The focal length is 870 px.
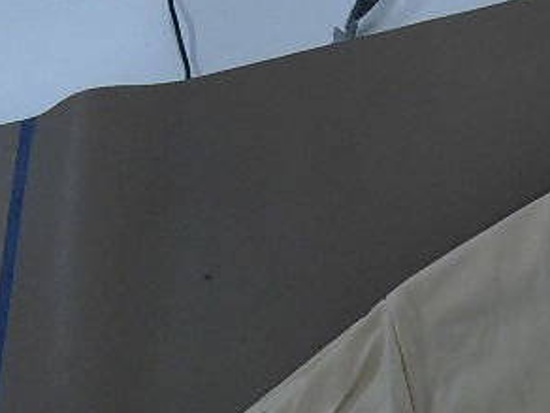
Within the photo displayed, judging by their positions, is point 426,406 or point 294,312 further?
point 294,312

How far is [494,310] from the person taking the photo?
34.9cm

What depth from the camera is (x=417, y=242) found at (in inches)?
14.91

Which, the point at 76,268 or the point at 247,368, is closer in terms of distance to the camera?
the point at 247,368

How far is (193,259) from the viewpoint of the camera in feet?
1.396

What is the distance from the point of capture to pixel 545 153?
0.369 metres

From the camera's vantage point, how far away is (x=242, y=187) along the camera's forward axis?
43.1cm

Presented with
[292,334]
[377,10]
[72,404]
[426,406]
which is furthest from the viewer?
[377,10]

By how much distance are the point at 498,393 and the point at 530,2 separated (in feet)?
0.605

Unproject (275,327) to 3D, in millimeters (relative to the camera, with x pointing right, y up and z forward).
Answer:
(0, -54, 391)

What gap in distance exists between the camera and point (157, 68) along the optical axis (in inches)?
25.07

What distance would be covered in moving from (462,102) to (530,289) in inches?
3.84

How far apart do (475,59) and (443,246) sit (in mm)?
93

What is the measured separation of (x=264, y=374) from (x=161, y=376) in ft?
0.174

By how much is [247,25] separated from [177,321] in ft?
0.893

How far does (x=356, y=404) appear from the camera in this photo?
358 mm

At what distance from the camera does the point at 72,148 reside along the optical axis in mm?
491

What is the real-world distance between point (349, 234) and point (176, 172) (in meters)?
0.106

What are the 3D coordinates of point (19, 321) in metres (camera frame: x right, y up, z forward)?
(-0.130, -0.059, 0.456)

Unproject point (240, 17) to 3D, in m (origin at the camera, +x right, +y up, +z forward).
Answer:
(-0.024, 0.131, 0.624)

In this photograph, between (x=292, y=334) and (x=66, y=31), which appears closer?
(x=292, y=334)

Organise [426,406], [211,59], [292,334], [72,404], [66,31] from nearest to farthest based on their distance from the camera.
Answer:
[426,406]
[292,334]
[72,404]
[211,59]
[66,31]

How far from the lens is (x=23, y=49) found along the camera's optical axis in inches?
27.81
